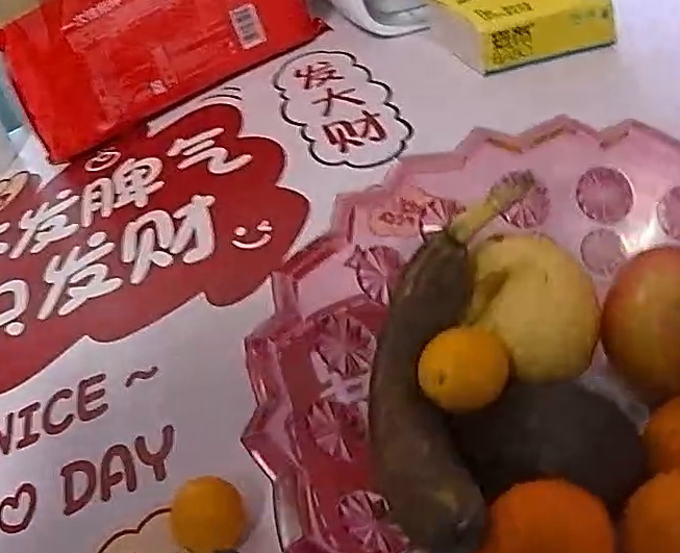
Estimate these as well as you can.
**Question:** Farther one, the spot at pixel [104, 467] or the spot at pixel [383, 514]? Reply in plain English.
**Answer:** It's the spot at pixel [104, 467].

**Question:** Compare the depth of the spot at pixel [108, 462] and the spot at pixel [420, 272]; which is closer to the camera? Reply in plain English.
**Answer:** That would be the spot at pixel [420, 272].

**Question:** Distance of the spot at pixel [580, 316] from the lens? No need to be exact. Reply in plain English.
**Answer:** The depth is 23 centimeters.

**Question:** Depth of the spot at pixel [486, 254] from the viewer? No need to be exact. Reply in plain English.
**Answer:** 26 centimeters.

